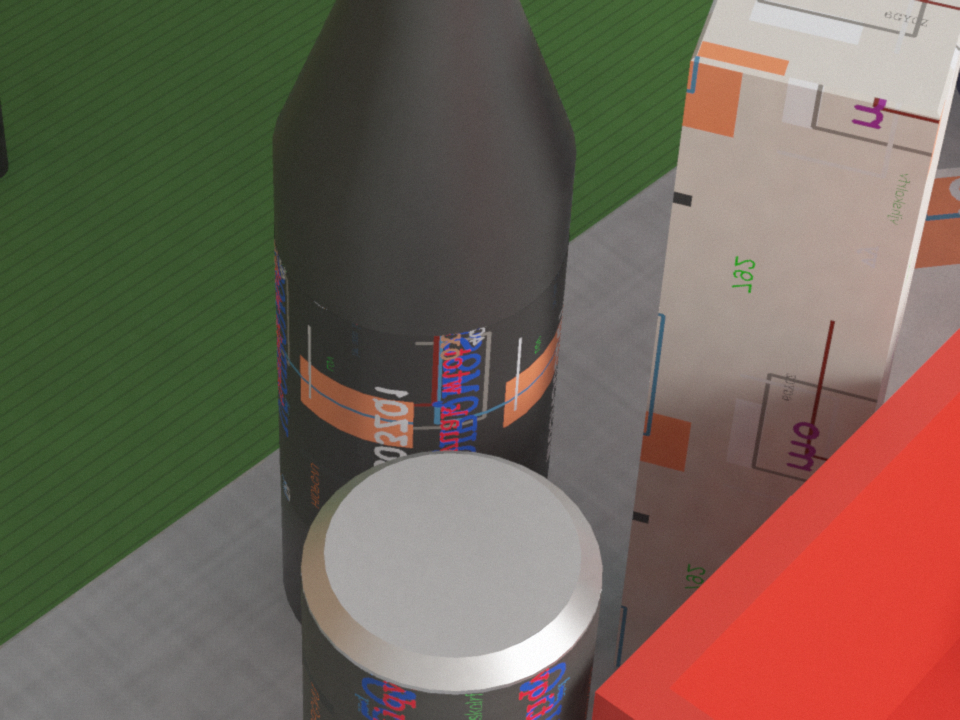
What's the distance between the box at <780, 268> and the spot at <393, 32>? (Unit: centimeters) Return JSON. Answer: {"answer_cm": 8.6}
So how far away from us is the box at <780, 268> in this picture? (Unit: centimeters) Return JSON. Answer: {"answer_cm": 52.5}
Could you figure out which of the spot at <298, 24> and the spot at <736, 653> is farther away? Return JSON. Answer: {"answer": "spot at <298, 24>"}
What distance separates the spot at <393, 32> from the camera? (Unit: centimeters) Return JSON. Answer: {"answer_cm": 50.5}
